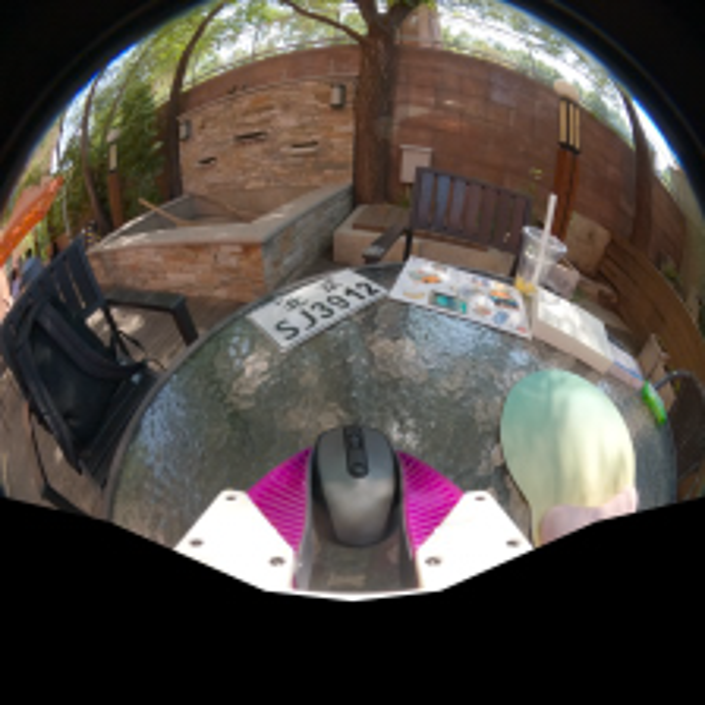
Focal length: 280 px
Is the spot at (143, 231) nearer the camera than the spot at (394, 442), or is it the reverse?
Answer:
the spot at (394, 442)
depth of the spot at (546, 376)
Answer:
around 27.1 cm
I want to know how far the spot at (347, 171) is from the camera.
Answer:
around 254.4 cm
